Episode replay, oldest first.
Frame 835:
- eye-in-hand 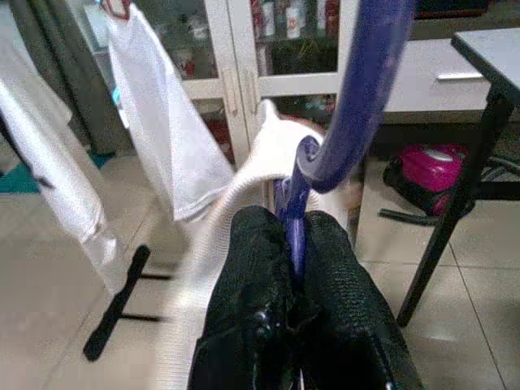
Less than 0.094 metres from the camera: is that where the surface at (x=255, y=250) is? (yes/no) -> Yes
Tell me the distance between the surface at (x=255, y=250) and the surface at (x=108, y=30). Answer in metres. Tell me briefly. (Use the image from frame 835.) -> Estimated: 0.551 metres.
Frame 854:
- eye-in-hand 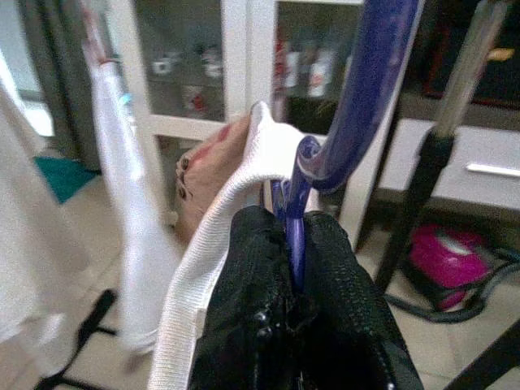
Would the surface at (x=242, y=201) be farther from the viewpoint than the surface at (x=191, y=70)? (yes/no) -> No
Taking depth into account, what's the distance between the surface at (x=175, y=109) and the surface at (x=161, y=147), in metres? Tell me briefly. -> I'd say 0.135 metres.
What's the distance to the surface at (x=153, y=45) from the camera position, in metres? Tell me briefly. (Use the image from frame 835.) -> About 0.379 metres.
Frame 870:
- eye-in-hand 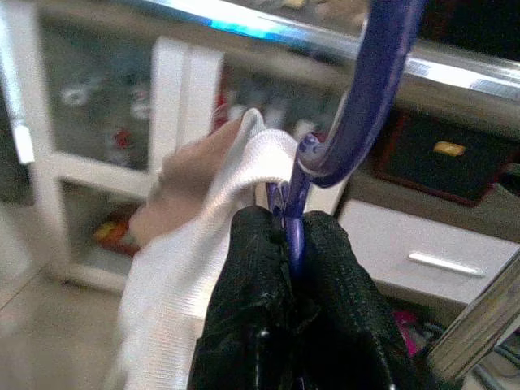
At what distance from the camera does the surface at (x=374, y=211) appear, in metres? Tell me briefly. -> About 0.702 metres from the camera.
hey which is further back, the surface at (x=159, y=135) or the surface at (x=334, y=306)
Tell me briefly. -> The surface at (x=159, y=135).
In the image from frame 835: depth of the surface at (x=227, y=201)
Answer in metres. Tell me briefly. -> Roughly 0.119 metres from the viewpoint.
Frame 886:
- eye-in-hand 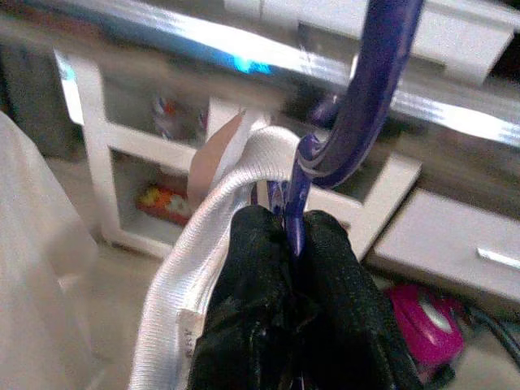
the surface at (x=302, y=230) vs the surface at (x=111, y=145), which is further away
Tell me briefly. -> The surface at (x=111, y=145) is further.
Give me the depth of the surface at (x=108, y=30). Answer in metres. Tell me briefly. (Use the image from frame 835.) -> The surface at (x=108, y=30) sits about 0.500 metres away.
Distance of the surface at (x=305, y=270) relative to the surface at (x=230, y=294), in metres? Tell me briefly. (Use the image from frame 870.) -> roughly 0.019 metres
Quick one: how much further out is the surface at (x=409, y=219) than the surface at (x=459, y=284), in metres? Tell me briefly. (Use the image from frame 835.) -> The surface at (x=409, y=219) is 0.153 metres farther back.
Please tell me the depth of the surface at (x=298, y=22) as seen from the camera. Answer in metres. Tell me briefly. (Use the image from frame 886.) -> Its depth is about 0.466 metres.
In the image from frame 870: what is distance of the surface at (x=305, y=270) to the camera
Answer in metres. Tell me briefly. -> It's 0.072 metres away.
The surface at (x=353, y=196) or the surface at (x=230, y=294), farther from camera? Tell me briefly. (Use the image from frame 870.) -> The surface at (x=353, y=196) is further.
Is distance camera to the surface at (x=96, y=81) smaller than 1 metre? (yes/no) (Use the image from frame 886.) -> Yes
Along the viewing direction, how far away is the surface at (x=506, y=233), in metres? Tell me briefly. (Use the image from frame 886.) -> 0.620 metres.
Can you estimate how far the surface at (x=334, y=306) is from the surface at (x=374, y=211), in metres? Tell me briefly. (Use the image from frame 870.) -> Roughly 0.682 metres in a straight line.
